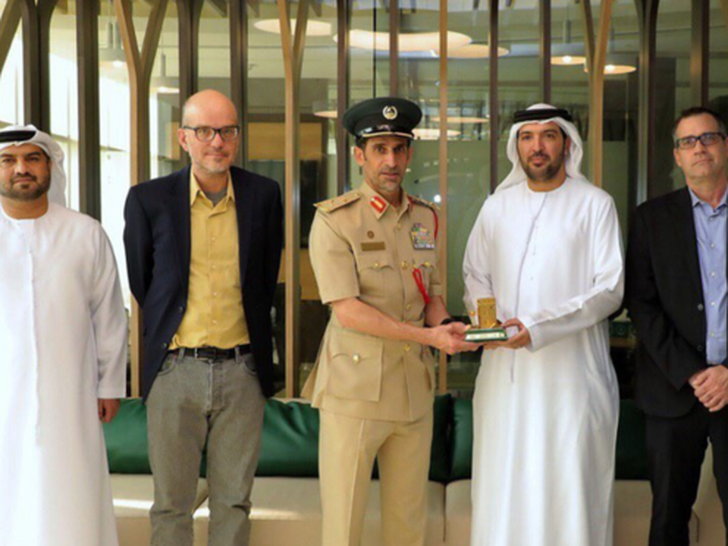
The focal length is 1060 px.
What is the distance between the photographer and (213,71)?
6.05 m

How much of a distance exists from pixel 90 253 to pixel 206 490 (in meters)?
1.34

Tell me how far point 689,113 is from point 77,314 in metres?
2.31

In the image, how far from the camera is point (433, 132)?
5.91 meters

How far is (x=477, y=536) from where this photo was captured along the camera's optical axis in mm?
3955

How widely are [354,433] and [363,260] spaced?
0.61 meters

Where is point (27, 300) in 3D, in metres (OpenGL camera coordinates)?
(-1.15, -0.10, -3.81)

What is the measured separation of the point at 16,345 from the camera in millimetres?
3790

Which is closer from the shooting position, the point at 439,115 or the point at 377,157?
the point at 377,157

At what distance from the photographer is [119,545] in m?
4.33

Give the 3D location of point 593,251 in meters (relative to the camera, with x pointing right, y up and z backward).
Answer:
(0.85, 0.08, -3.90)

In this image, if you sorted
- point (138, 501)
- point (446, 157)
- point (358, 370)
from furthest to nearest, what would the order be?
1. point (446, 157)
2. point (138, 501)
3. point (358, 370)

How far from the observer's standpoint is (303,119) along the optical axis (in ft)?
19.6

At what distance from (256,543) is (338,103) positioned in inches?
101

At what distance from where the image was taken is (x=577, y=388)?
3.82 meters

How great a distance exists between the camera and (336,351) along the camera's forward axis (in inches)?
150

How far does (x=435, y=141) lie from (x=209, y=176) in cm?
224

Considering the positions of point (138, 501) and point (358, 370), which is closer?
point (358, 370)

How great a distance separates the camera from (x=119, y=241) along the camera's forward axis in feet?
20.3

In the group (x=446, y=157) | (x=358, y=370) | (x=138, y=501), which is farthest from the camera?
(x=446, y=157)

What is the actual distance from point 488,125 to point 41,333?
2.91m

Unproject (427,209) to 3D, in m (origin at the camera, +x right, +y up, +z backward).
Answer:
(0.24, 0.24, -4.01)

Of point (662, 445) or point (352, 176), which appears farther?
point (352, 176)
